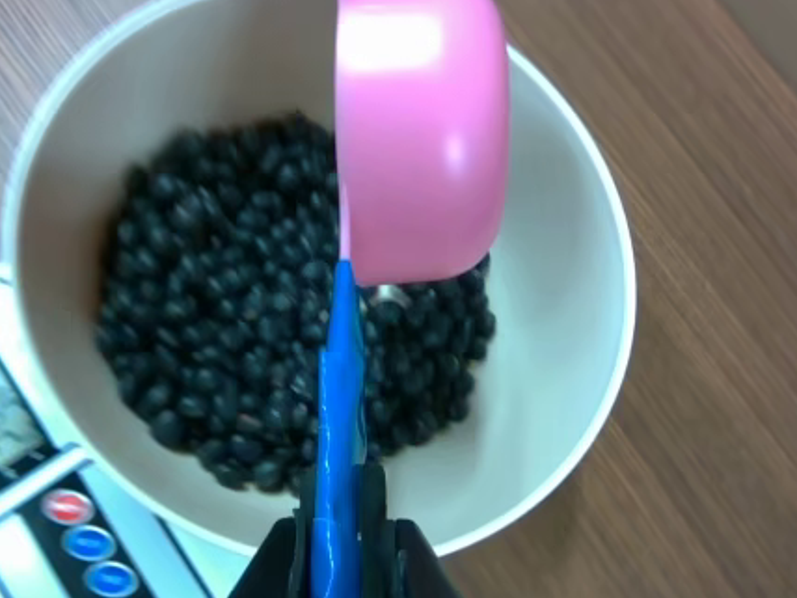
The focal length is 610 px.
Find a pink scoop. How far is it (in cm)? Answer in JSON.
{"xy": [419, 41], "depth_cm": 11.5}
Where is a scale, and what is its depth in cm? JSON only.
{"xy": [101, 584], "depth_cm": 20.1}
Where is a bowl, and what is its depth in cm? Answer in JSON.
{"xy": [216, 60], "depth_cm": 19.1}
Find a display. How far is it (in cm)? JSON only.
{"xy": [6, 433], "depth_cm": 20.9}
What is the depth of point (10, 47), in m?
0.266
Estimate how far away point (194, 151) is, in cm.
20.1
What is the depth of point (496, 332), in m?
0.222
